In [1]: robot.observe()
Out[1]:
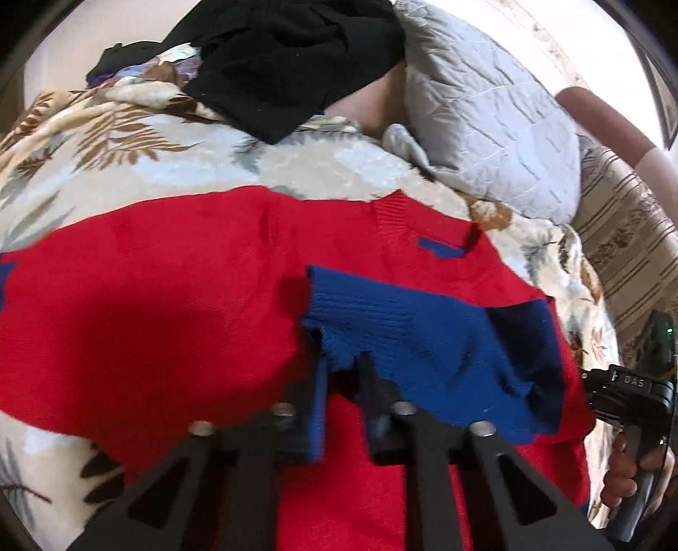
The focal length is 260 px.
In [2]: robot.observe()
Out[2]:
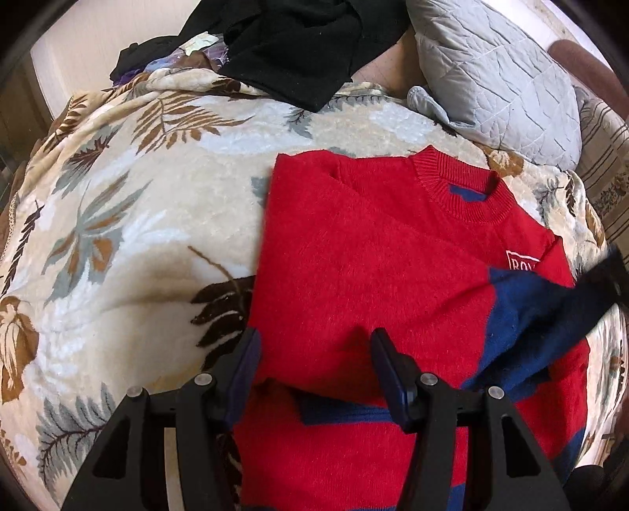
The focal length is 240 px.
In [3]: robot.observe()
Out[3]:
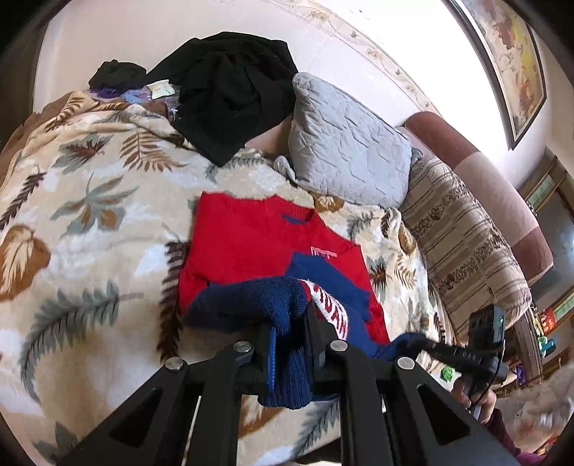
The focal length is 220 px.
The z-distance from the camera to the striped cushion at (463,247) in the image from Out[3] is 61.1 cm.
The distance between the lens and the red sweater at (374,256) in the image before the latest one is 15.1 cm.
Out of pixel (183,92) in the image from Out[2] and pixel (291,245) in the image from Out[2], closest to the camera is pixel (291,245) in the image from Out[2].
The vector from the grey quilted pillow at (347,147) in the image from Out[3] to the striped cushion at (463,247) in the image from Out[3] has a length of 54.9 cm.
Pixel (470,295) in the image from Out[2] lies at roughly 14.1 cm from the camera.
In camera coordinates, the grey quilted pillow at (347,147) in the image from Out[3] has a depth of 60.0 cm.
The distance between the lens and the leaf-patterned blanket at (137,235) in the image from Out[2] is 15.3 cm.
